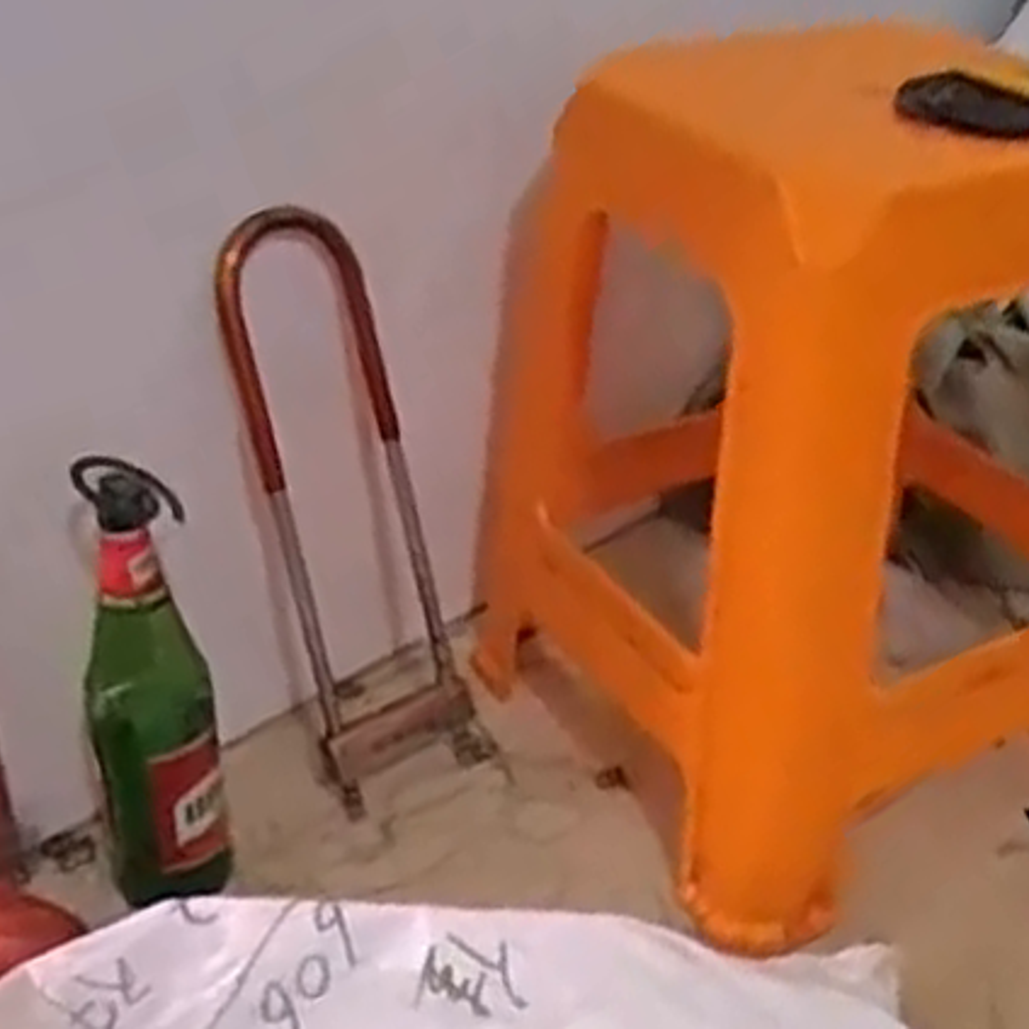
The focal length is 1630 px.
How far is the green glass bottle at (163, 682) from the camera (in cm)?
94.2
